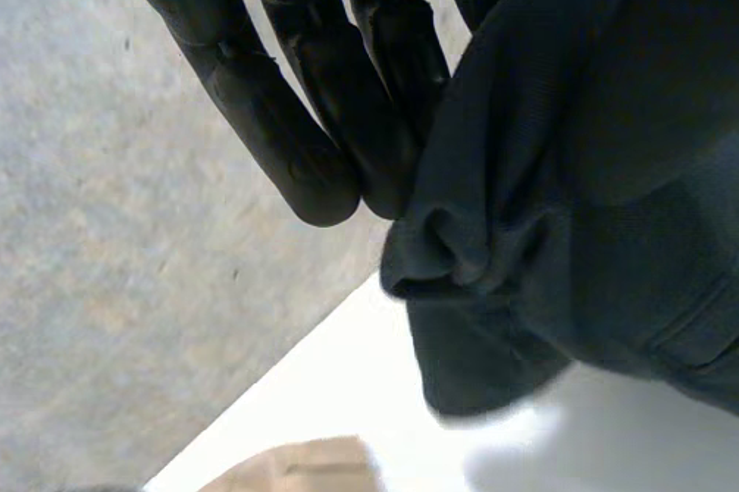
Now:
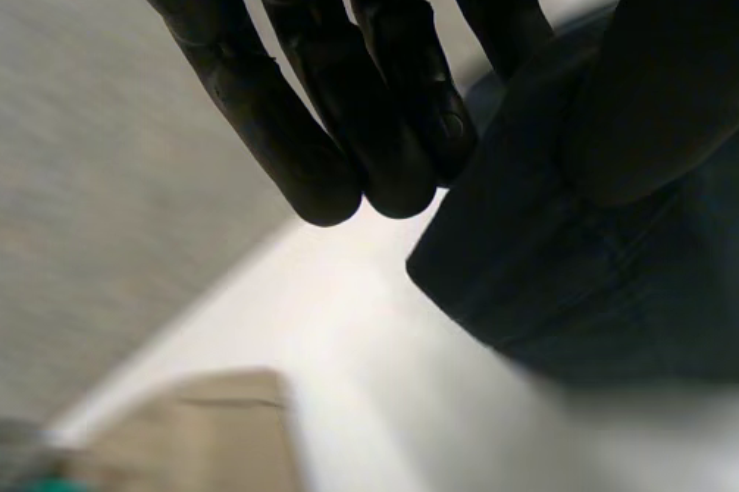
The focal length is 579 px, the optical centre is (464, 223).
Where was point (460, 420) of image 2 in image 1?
[549, 481]
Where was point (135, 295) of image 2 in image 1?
[211, 363]
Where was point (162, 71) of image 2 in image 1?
[241, 152]
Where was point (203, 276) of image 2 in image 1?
[273, 344]
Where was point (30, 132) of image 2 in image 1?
[125, 212]
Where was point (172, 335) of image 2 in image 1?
[244, 402]
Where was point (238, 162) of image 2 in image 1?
[307, 233]
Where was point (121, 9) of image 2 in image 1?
[207, 98]
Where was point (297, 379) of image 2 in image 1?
[377, 443]
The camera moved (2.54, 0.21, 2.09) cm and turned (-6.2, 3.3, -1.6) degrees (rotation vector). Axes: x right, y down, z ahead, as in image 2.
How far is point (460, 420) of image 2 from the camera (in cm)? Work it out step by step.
Match in image 1: (549, 481)
Lens distortion: small
Without the rotation = (549, 481) rotated by (6.2, -3.3, 1.6) degrees = (506, 409)
Disparity in x = 506 - 460 = 46 px
Pixels from centre = 506 - 464 = 42 px
Depth = (focal length · move right - pixels from centre · move ahead) / disparity = (579 · 2.54 - 42 · 2.09) / 46 = (1470.66 - 87.78) / 46 = 1382.88 / 46 = 30.1 cm
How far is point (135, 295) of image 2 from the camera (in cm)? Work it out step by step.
Match in image 1: (211, 363)
Lens distortion: small
Without the rotation = (211, 363) rotated by (6.2, -3.3, 1.6) degrees = (173, 293)
Disparity in x = 173 - 135 = 38 px
Pixels from centre = 173 - 464 = -291 px
Depth = (focal length · move right - pixels from centre · move ahead) / disparity = (579 · 2.54 - (-291) · 2.09) / 38 = (1470.66 - (-608.19)) / 38 = 2078.85 / 38 = 54.7 cm
